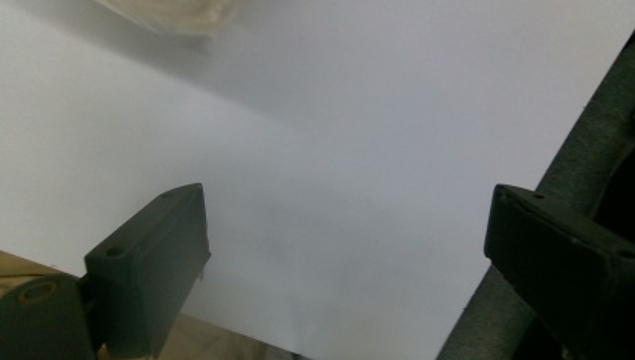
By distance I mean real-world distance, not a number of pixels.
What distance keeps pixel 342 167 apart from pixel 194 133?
0.455ft

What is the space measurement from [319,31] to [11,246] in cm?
33.4

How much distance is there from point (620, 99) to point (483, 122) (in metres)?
1.247

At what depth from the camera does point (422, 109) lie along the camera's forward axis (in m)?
0.319

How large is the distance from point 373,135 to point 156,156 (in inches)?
7.82

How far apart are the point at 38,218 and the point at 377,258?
12.48 inches

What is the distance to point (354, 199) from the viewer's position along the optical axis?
327 millimetres

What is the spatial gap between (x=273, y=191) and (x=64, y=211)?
0.608 ft

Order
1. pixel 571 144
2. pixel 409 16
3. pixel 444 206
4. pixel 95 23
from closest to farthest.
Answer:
pixel 95 23, pixel 409 16, pixel 444 206, pixel 571 144

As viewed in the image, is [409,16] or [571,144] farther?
[571,144]

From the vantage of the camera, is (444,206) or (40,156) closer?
(40,156)

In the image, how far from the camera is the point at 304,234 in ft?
1.075

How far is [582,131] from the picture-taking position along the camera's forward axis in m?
1.177

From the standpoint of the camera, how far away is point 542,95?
0.333 m

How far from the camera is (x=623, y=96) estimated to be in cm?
116.2

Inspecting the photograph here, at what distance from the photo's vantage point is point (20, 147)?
0.902 feet

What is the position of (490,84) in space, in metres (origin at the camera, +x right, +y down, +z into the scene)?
(0.169, -0.093, 0.323)

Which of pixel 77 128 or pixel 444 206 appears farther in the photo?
pixel 444 206

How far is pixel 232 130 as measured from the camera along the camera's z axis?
0.297 meters

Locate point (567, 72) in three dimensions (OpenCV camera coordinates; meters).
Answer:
(0.250, -0.108, 0.331)

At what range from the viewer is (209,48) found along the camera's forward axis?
0.281m

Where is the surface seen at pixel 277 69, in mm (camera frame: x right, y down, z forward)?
(-36, -98, 292)

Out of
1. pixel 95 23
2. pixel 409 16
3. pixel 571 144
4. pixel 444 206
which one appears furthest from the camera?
pixel 571 144
